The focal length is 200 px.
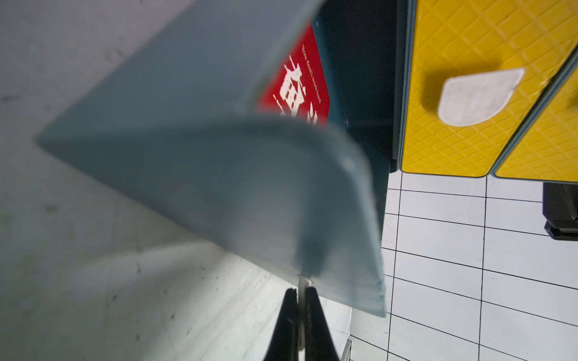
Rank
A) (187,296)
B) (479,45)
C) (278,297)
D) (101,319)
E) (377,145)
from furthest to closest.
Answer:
(377,145) > (278,297) > (479,45) > (187,296) > (101,319)

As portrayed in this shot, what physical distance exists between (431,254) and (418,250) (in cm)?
2.6

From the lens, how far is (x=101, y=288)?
0.187ft

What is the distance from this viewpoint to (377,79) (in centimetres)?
16.8

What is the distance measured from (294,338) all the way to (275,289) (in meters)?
0.09

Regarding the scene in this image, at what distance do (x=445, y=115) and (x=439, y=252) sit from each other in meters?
0.44

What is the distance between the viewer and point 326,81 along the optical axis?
174 mm

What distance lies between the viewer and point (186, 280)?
3.21 inches

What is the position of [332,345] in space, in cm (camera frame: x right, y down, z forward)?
(1.1, 5.0, 6.6)

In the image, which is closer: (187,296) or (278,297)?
(187,296)

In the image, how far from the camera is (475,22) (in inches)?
3.80

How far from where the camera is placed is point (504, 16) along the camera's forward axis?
0.09 meters

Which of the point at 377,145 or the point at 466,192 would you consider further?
the point at 466,192

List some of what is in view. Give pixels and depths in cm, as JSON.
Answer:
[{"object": "shut yellow drawer", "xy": [469, 47], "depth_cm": 10.5}, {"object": "postcard", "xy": [300, 84], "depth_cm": 12.8}]

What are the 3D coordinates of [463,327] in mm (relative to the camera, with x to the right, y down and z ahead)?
(347, 288, 424)

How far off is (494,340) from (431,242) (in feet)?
0.64

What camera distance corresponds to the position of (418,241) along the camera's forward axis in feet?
1.57

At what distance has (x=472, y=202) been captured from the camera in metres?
0.45
